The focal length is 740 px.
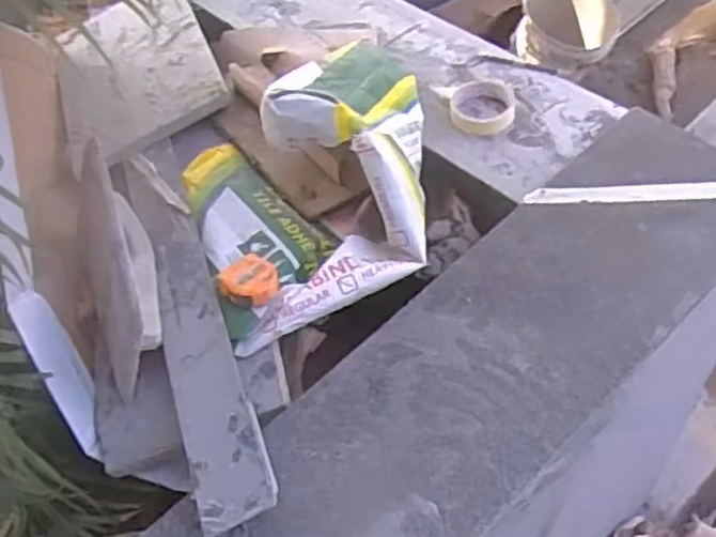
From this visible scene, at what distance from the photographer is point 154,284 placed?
83.9cm

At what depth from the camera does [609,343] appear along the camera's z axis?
29.48 inches

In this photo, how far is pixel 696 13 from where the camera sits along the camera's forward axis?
7.904 feet

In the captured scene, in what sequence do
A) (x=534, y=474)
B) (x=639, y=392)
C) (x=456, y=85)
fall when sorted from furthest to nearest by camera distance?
1. (x=639, y=392)
2. (x=456, y=85)
3. (x=534, y=474)

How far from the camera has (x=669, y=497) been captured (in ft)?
5.018

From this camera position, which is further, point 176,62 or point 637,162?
point 176,62

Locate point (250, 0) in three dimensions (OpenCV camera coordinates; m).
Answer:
(-0.176, -0.439, 1.213)

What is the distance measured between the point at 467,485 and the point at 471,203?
379mm

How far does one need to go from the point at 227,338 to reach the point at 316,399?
4.51 inches

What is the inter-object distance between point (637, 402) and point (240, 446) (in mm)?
1089

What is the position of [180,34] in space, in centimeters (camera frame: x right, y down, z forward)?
(-27.2, -35.7, 112.9)

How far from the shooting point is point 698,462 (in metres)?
1.549

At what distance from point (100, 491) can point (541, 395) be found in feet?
1.674

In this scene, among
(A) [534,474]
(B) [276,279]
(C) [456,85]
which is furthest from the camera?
(C) [456,85]

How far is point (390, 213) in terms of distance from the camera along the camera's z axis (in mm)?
804

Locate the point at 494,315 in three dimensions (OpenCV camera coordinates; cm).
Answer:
(14.4, 4.9, 78.1)

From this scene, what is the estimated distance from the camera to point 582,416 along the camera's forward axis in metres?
0.716

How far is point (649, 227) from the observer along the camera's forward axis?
0.823 metres

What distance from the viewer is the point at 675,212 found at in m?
0.835

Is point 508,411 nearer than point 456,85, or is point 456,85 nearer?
point 508,411

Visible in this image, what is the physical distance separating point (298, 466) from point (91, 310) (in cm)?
34.1

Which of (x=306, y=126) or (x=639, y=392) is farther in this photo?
(x=639, y=392)

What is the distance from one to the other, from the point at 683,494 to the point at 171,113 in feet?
4.158
